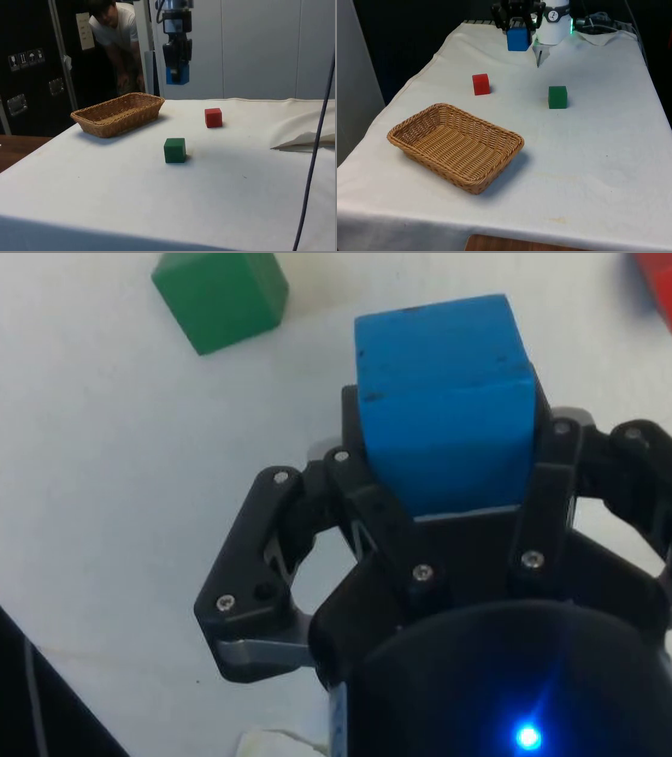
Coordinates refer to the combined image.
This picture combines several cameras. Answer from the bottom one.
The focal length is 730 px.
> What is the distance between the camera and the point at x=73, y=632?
Approx. 65.0 cm.
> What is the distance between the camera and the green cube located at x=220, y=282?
Approx. 37.3 cm.
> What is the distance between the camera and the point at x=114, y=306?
Approx. 44.3 cm.
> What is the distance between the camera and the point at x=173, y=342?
Approx. 45.6 cm.
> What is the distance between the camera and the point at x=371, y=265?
Approx. 41.7 cm.
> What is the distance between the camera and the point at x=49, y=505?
Approx. 55.2 cm.
